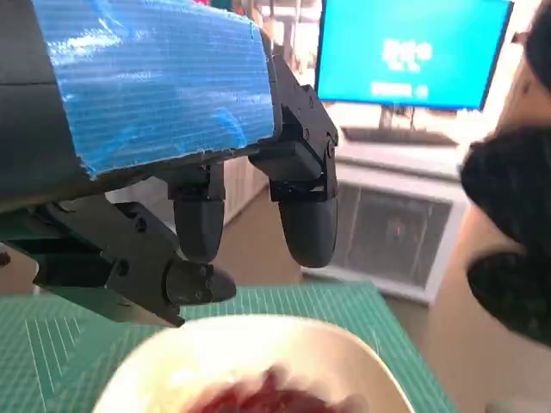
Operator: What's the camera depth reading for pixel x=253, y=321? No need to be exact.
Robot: The camera is 32 cm from pixel x=253, y=321.
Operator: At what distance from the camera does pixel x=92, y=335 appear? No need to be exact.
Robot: 35 cm or so.
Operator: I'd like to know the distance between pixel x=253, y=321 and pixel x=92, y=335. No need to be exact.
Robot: Looks like 18 cm.
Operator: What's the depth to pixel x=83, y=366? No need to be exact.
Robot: 32 cm.
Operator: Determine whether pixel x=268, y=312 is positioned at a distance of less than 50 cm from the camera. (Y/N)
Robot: Y.
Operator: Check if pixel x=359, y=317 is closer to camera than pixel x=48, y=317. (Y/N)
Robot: N.
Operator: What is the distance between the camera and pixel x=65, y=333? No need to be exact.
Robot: It's about 35 cm away.
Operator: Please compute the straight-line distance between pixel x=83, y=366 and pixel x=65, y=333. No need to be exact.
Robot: approx 5 cm
